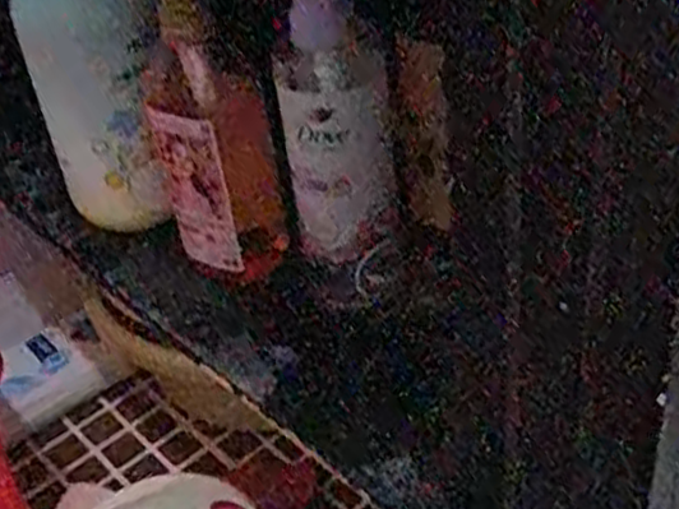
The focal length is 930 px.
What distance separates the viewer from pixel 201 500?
717 millimetres

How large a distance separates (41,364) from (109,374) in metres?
0.103

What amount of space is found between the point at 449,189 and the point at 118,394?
543mm

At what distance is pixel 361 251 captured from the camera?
1.954 ft

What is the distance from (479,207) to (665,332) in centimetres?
19.3

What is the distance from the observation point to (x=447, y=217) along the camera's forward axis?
0.630 meters

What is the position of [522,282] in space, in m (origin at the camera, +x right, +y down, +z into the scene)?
(0.138, 0.021, 0.700)

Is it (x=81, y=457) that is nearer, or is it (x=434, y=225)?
(x=434, y=225)

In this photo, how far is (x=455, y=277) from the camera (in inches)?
26.51

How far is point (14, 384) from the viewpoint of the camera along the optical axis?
107.3cm

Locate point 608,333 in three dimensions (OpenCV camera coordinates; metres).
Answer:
(0.214, 0.063, 0.738)

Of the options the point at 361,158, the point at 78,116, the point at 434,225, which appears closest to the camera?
the point at 361,158

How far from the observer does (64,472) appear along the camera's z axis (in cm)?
103.3

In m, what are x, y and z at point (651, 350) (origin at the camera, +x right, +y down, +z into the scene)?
(0.248, 0.076, 0.734)

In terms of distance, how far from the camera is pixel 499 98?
59.5cm

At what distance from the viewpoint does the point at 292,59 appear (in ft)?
1.734

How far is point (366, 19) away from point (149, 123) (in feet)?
0.644

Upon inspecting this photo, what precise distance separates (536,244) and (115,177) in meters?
0.313

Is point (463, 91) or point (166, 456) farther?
point (166, 456)

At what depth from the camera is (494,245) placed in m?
0.667

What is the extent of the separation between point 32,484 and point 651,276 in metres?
0.699

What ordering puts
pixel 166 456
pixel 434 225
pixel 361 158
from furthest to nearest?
pixel 166 456 > pixel 434 225 > pixel 361 158

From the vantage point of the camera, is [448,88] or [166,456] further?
[166,456]
